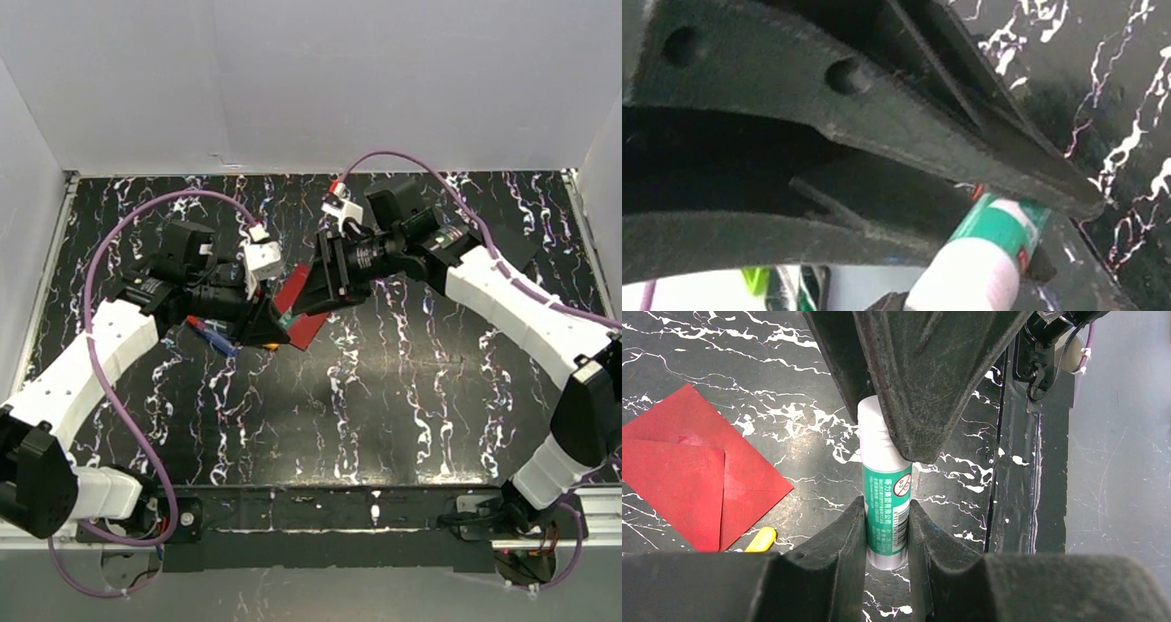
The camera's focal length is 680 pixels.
Q: From the point at (x=807, y=206), how far is the point at (x=1057, y=161)? Give it in metres.
A: 0.066
Q: I want to know how far the point at (x=1057, y=161) is from the camera. Give it in metres.
A: 0.182
Q: How much further away from here is the point at (x=1107, y=114) than the point at (x=863, y=224)? Give it in metres.
A: 0.254
Q: For this image, determine the depth of the point at (x=807, y=206). Give it in metres.
A: 0.170
Q: Is the separation between the point at (x=911, y=210) and the camera under 0.13m? Reply YES or NO.
A: NO.
Q: How far away does the point at (x=627, y=255) sit from the point where this was shot? Give it in metres.
A: 0.149
